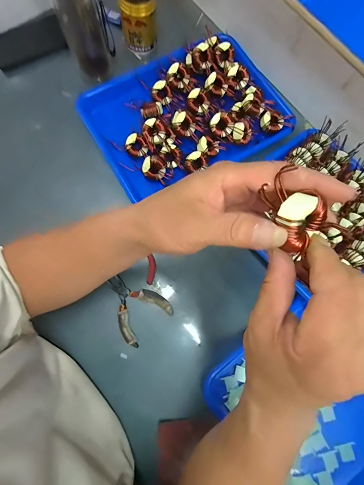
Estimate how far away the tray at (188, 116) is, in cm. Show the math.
Edges: (102, 153), (267, 78)
Real span ≈ 32.4 cm
Span in the image = √((267 − 102)² + (153 − 78)²) = 181 px
Focal length ≈ 260 px
Distance from the camera = focal length × real span ÷ span in the image = 260 × 32.4 ÷ 181 = 46.5 cm
